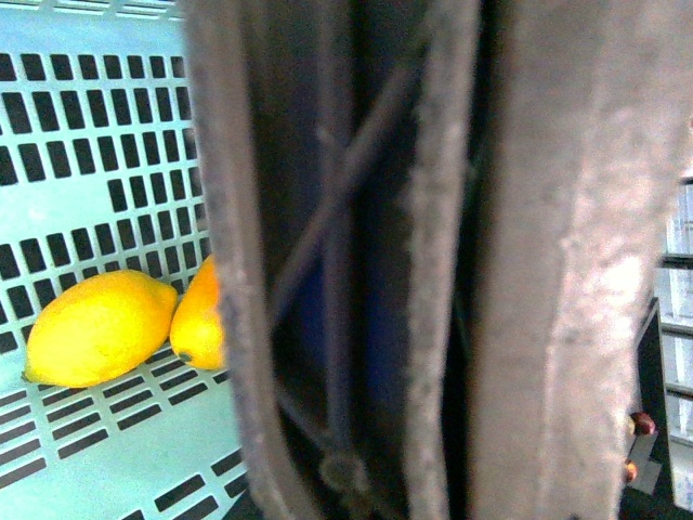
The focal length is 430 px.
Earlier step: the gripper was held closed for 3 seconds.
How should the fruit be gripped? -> Close on it gently around its middle so the skin isn't bruised.
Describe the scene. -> Yellow fruit lies in a pale blue-green plastic crate with slotted sides. A large, worn brownish-grey gripper part fills much of the view in front of it. A few small reddish round items are visible in the background on the right.
What depth does the camera see the mango at (97, 325) at? Tell me briefly. -> Roughly 0.244 metres.
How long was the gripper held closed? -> 3 seconds
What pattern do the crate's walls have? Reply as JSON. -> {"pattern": "grid of small rectangular slots"}
